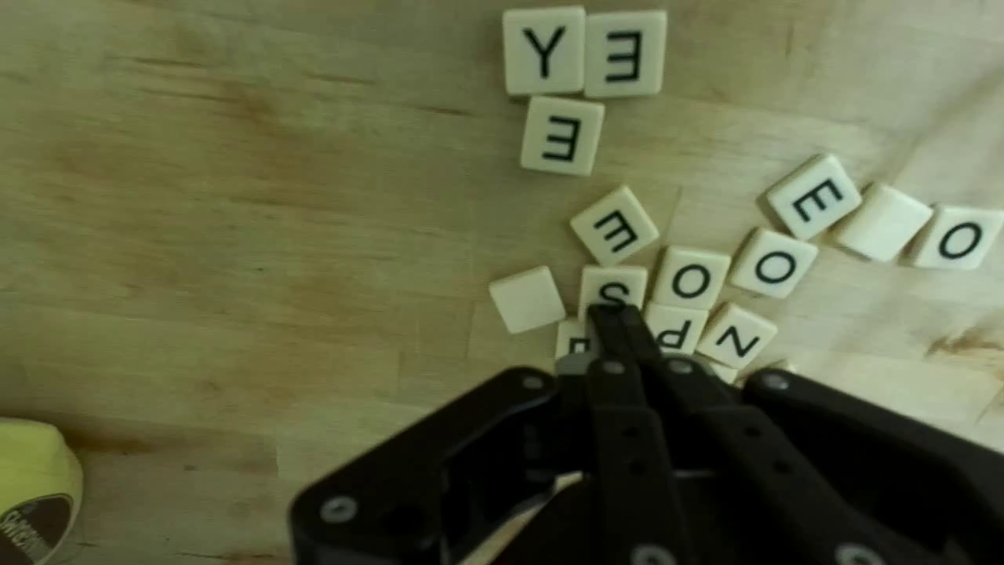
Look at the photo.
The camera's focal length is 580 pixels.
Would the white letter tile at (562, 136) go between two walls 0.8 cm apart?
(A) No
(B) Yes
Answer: (A) No
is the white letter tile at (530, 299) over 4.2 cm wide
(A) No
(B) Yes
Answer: (A) No
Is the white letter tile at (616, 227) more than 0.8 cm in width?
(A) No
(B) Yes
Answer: (B) Yes
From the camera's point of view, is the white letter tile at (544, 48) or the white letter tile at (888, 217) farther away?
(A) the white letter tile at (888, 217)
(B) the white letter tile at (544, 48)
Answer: (A) the white letter tile at (888, 217)
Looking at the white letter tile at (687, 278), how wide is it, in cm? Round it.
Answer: 2 cm
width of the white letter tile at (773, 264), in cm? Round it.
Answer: 2 cm
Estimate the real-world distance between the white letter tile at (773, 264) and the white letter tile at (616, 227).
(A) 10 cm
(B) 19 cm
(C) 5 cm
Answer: (C) 5 cm
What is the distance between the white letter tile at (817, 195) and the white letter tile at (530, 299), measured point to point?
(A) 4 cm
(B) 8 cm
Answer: (B) 8 cm
